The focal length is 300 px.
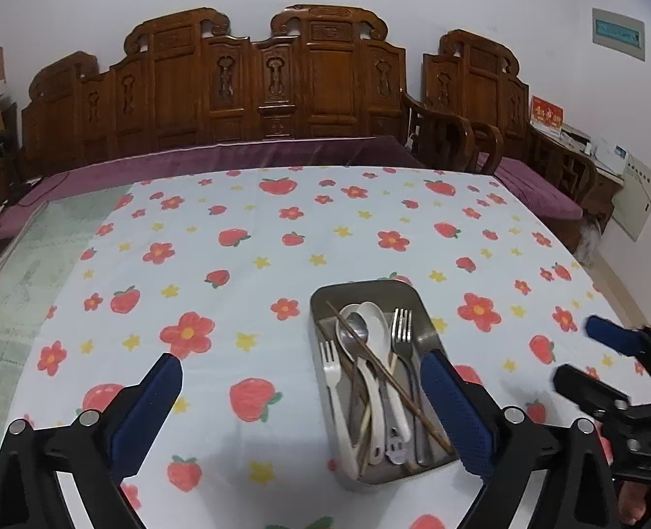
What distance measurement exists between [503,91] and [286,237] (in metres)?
1.569

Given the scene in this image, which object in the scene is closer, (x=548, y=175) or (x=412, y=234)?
(x=412, y=234)

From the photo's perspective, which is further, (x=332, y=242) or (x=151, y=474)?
(x=332, y=242)

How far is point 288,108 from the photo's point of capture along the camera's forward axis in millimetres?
1175

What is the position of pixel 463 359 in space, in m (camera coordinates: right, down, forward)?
(0.168, 0.112, 0.319)

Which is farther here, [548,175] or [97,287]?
[548,175]

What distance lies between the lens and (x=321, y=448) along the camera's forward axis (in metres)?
0.239

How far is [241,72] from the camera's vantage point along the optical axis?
107.0 cm

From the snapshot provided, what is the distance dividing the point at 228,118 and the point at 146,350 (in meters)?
1.157

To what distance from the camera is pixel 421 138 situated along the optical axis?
1.077 m

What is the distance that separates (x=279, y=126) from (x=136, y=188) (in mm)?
771

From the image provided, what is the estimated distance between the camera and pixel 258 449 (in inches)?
9.14

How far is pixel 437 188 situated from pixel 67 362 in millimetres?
786

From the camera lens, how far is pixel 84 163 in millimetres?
1087

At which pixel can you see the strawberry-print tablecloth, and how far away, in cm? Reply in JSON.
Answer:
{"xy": [216, 232], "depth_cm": 48.1}

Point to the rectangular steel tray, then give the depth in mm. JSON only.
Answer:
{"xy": [418, 302], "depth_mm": 319}

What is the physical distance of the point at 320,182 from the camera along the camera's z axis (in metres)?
0.637

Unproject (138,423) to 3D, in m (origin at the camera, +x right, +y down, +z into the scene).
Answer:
(-0.056, 0.049, 0.067)

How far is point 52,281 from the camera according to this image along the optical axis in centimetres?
36.1
